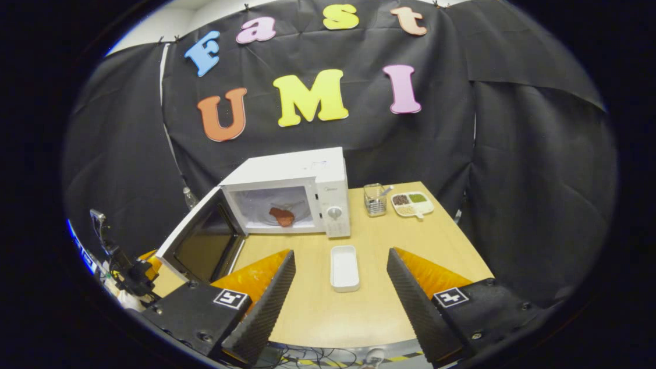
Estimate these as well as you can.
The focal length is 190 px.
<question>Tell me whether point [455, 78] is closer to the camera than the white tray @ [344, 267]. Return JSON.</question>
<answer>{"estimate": false}</answer>
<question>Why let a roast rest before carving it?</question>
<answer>So it keeps its juices</answer>
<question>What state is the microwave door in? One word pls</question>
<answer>Open</answer>
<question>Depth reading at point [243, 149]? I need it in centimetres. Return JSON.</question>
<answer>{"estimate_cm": 93.8}</answer>
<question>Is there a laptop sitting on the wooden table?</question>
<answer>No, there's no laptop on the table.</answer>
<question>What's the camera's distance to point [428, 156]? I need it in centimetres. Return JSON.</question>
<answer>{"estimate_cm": 91.3}</answer>
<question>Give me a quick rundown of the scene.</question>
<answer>A two-fingered gripper with black and orange jaws faces a light wooden table holding a white microwave, a white dish, a clear container and a sectioned tray. Black curtains hang behind it, with large colourful letters spelling "Fast UMI".</answer>
